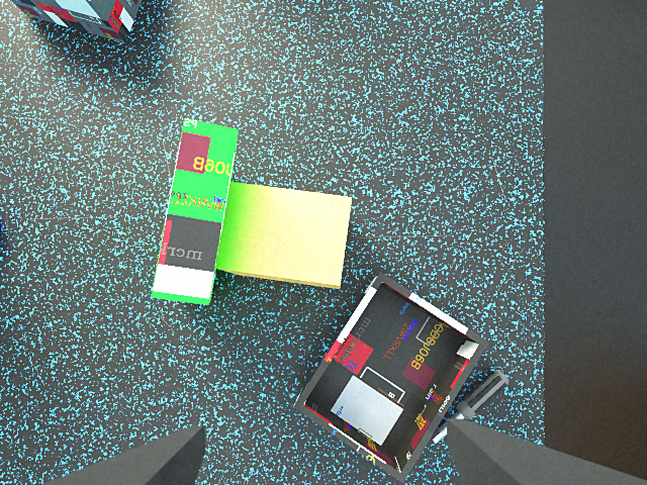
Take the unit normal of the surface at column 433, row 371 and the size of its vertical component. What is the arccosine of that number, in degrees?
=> 0
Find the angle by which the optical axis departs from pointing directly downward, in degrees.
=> 8
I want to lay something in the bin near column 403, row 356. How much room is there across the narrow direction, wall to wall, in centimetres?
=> 10.0
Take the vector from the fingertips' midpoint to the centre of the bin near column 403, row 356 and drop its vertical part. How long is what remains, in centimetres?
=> 5.8
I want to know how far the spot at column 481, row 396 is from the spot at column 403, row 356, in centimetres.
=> 8.0
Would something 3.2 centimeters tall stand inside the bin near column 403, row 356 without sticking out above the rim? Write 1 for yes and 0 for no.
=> 1
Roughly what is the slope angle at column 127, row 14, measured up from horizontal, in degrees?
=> 90
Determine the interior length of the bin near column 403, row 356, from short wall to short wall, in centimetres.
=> 12.9
